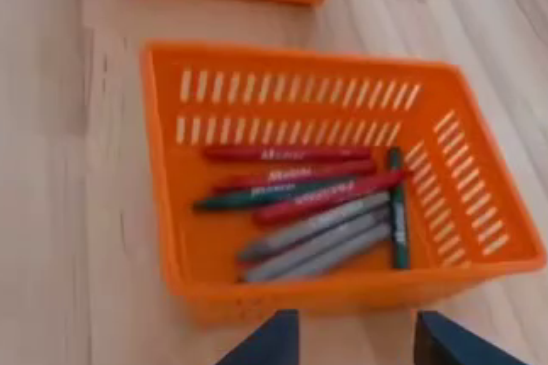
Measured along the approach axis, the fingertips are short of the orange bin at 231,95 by 0.16 meters.
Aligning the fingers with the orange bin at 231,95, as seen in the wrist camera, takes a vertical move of 0.03 meters up.
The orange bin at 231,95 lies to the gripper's left.
